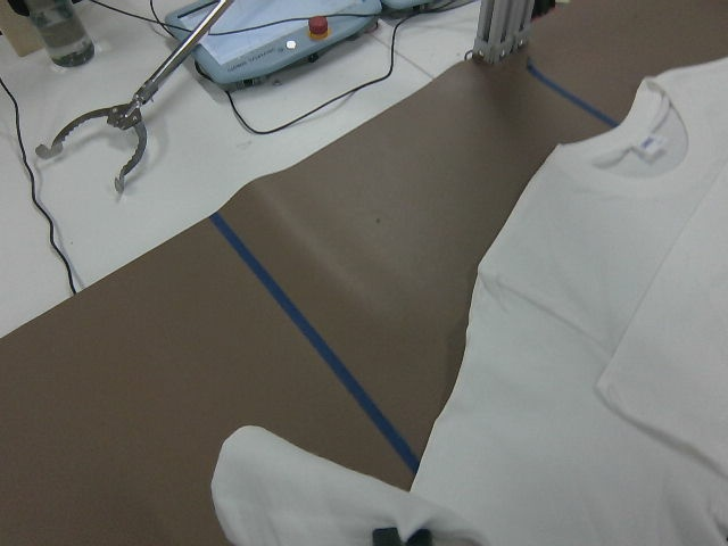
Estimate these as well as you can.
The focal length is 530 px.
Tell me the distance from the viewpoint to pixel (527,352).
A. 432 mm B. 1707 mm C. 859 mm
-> A
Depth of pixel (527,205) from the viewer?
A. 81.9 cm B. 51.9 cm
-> B
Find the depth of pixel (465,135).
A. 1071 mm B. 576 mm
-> B
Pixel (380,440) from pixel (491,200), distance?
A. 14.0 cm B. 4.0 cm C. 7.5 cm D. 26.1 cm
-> D
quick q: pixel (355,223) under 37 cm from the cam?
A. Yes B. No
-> B
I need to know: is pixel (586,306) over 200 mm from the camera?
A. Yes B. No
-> A
